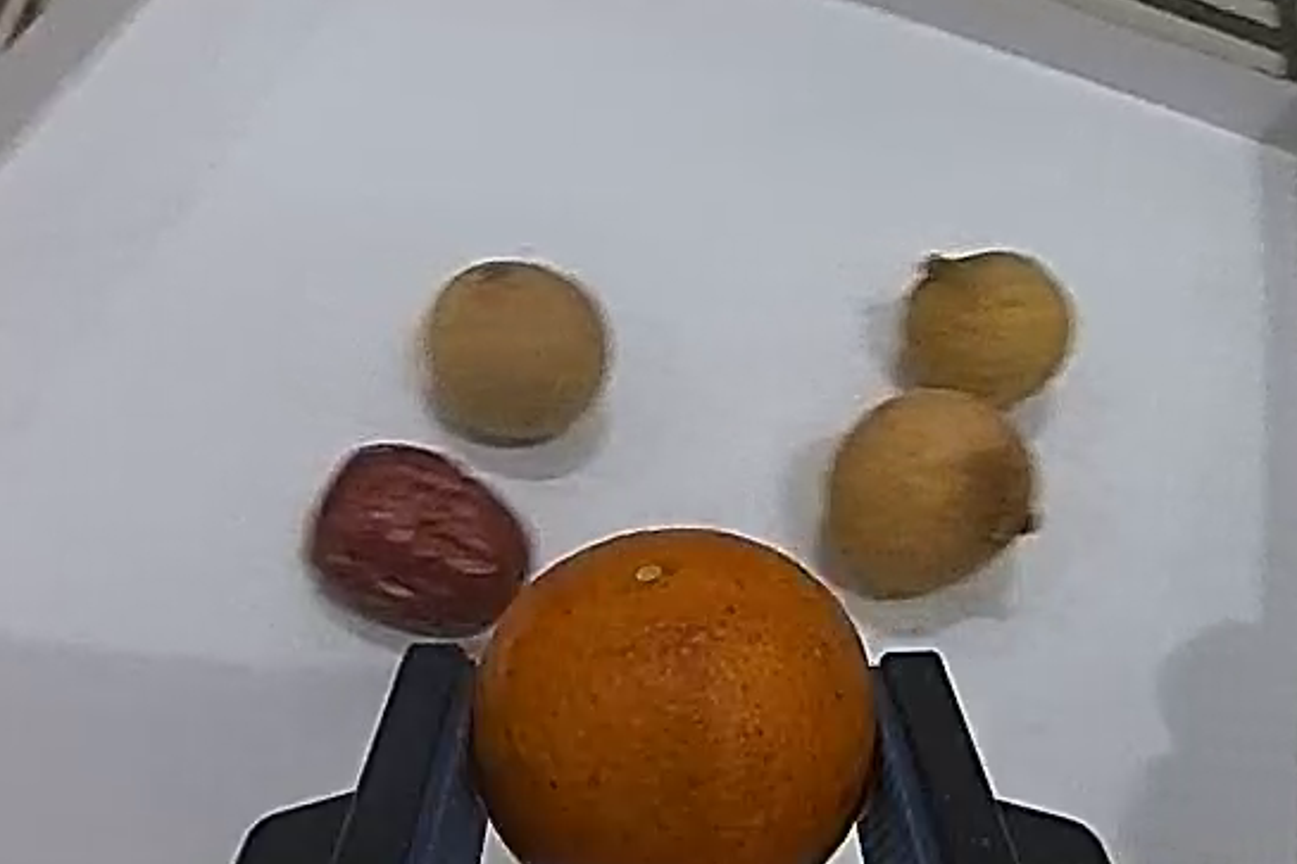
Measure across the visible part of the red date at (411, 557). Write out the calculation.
True span: about 2.1 cm
Opposite edges: (376, 621), (462, 467)
Span in the image = sqrt((462 - 376)^2 + (621 - 467)^2) = 176 px
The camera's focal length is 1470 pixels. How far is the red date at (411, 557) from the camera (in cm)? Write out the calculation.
Distance = focal length * true span / span in the image = 1470 * 2.1 / 176 = 17.5 cm
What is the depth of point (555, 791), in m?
0.102
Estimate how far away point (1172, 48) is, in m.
0.272
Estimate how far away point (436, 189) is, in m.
0.231
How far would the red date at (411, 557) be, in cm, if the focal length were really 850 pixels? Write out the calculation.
Distance = focal length * true span / span in the image = 850 * 2.1 / 176 = 10.1 cm
